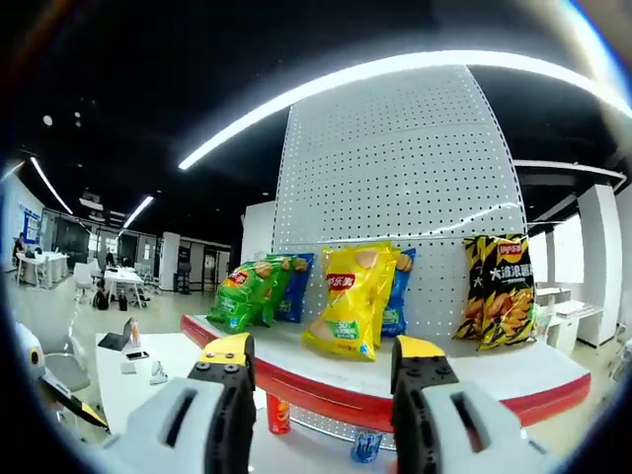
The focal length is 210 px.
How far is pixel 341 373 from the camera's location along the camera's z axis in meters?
0.210

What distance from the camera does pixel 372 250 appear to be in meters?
0.319

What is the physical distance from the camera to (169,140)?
6.815 feet

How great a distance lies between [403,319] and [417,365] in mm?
343

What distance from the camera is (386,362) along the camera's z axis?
0.798 ft

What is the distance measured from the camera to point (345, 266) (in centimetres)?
31.0

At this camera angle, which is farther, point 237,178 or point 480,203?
point 237,178

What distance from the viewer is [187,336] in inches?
12.74

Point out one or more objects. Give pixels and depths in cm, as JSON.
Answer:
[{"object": "white pegboard counter", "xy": [395, 168], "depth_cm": 48.4}, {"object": "green crisp bag", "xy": [245, 293], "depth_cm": 38.4}, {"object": "yellow crisp bag", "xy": [351, 296], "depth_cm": 27.9}, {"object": "black-and-yellow crisp bag", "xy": [499, 289], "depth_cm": 23.7}]

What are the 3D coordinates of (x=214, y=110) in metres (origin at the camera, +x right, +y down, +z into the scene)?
(-1.261, -1.456, 1.804)

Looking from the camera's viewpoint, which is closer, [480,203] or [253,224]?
[480,203]

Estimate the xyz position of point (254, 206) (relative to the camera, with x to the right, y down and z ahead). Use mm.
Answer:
(-1249, -539, 3498)

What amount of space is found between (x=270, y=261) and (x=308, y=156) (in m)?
0.376

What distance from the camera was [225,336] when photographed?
291 millimetres

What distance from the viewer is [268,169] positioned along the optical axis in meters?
2.835

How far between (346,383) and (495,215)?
1.427 ft

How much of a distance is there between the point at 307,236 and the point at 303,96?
3.779 feet

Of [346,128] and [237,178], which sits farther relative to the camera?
[237,178]
